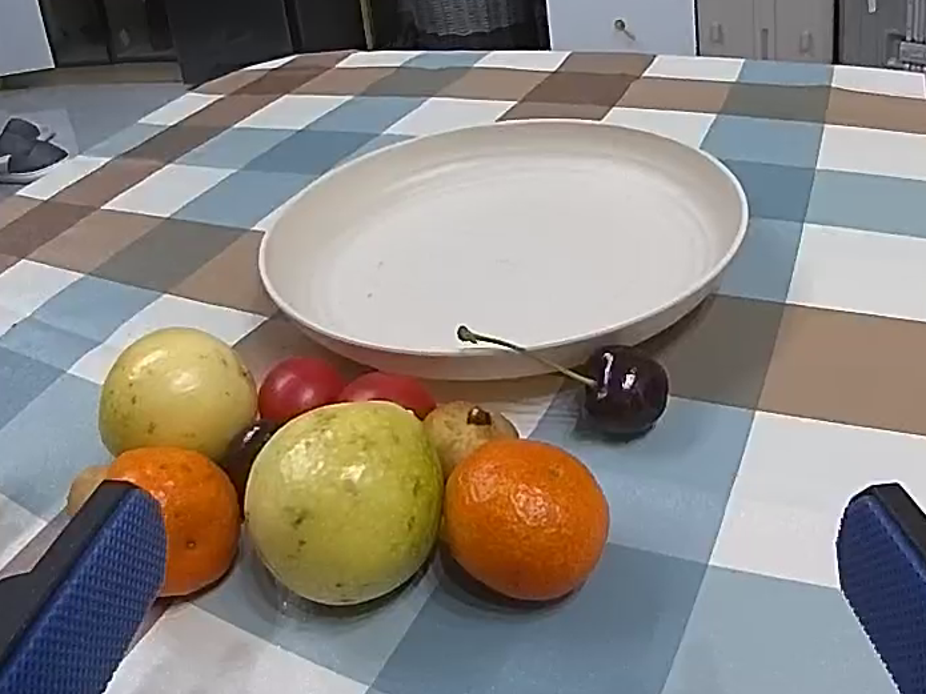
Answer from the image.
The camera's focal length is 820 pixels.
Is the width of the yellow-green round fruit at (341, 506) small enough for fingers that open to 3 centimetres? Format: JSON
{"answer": false}

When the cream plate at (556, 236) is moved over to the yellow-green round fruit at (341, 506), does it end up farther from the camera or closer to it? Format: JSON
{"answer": "closer"}

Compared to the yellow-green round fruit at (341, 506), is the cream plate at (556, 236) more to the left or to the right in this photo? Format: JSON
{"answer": "right"}

